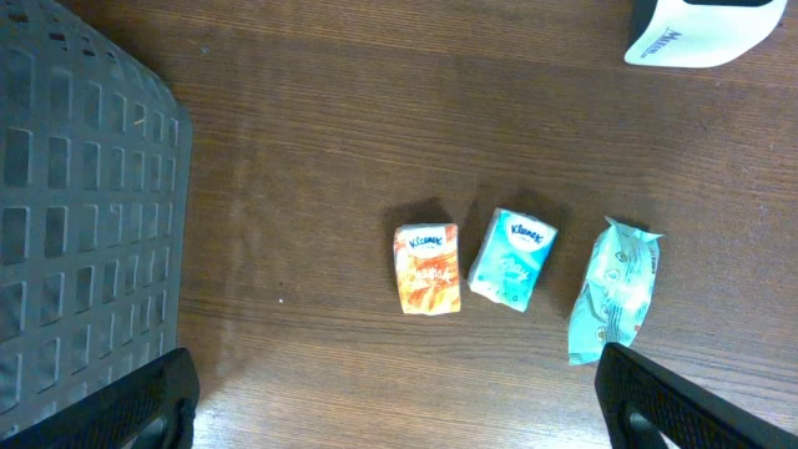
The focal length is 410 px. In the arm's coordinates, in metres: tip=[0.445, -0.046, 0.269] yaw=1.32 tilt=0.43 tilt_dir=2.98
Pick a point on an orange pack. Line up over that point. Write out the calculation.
Orange pack: pixel (425, 242)
Going straight down, the gripper lands at: (410, 258)
Error right in the image ≈ 0.013 m
Error up in the image ≈ 0.015 m
Image right, in the arm's axes = (cos(yaw), sin(yaw)) = (cos(1.32), sin(1.32)) = (0.248, 0.969)
Image up, in the arm's axes = (-sin(yaw), cos(yaw)) = (-0.969, 0.248)
Move = error right × image right + error up × image up = 0.013 × (0.248, 0.969) + 0.015 × (-0.969, 0.248) = (-0.011, 0.016) m
Target = tip + move = (0.445, -0.046) + (-0.011, 0.016) = (0.434, -0.030) m
Distance to move = √((-0.011)² + 0.016²) = 0.019 m
Lined up already (within 0.02 m)? 0.019 < 0.02, so yes
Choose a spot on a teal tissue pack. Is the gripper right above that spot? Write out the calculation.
Teal tissue pack: pixel (519, 238)
Going straight down, the gripper lands at: (410, 258)
Error right in the image ≈ 0.090 m
Error up in the image ≈ 0.019 m
Image right, in the arm's axes = (cos(yaw), sin(yaw)) = (cos(1.32), sin(1.32)) = (0.248, 0.969)
Image up, in the arm's axes = (-sin(yaw), cos(yaw)) = (-0.969, 0.248)
Move = error right × image right + error up × image up = 0.090 × (0.248, 0.969) + 0.019 × (-0.969, 0.248) = (0.004, 0.092) m
Target = tip + move = (0.445, -0.046) + (0.004, 0.092) = (0.449, 0.046) m
Distance to move = √(0.004² + 0.092²) = 0.092 m
Lined up (within 0.02 m)? 0.092 ≥ 0.02, so no
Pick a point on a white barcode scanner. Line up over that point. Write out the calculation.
White barcode scanner: pixel (691, 33)
Going straight down, the gripper lands at: (410, 258)
Error right in the image ≈ 0.210 m
Error up in the image ≈ 0.177 m
Image right, in the arm's axes = (cos(yaw), sin(yaw)) = (cos(1.32), sin(1.32)) = (0.248, 0.969)
Image up, in the arm's axes = (-sin(yaw), cos(yaw)) = (-0.969, 0.248)
Move = error right × image right + error up × image up = 0.210 × (0.248, 0.969) + 0.177 × (-0.969, 0.248) = (-0.119, 0.247) m
Target = tip + move = (0.445, -0.046) + (-0.119, 0.247) = (0.326, 0.201) m
Distance to move = √((-0.119)² + 0.247²) = 0.274 m
Lined up already (within 0.02 m)? 0.274 ≥ 0.02, so no
